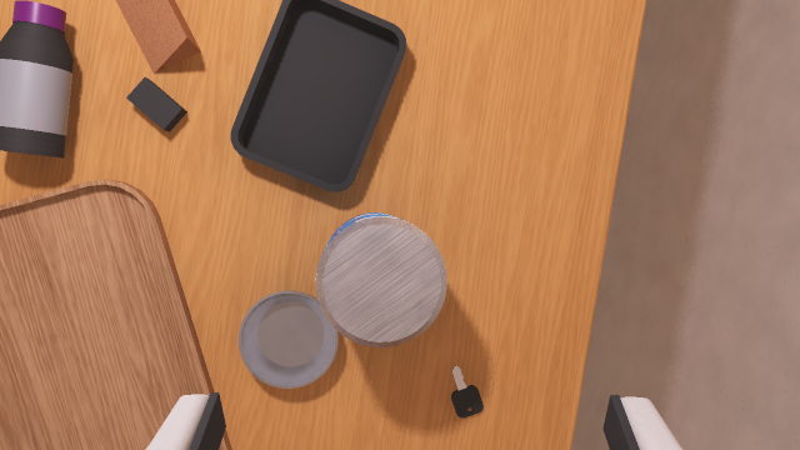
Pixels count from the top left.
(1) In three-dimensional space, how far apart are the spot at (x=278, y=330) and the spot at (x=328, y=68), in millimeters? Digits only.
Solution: 191
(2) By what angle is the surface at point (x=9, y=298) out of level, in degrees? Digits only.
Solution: 0
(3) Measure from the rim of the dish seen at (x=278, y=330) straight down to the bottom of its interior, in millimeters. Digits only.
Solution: 18
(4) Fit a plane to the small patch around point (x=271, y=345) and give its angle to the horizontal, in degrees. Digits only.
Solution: 0
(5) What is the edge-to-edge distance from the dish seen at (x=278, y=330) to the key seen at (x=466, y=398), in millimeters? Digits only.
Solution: 89
